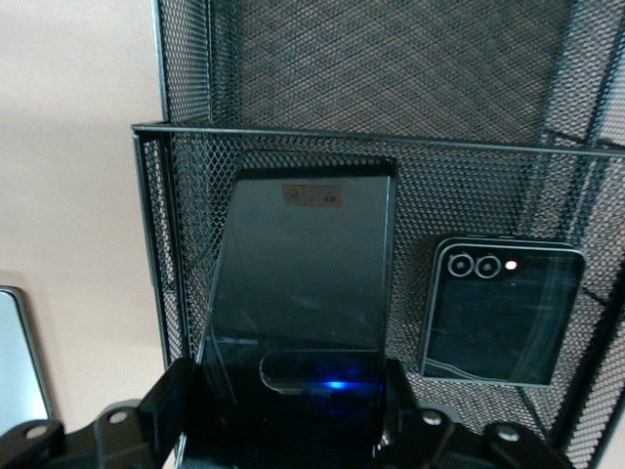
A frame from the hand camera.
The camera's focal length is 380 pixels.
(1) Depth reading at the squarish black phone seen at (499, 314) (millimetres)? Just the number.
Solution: 191
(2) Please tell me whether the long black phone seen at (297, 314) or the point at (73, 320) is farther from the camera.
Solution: point at (73, 320)
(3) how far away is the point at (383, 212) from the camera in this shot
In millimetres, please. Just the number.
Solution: 155
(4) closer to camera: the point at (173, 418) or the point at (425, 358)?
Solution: point at (173, 418)
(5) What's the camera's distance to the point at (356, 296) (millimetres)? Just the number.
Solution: 146
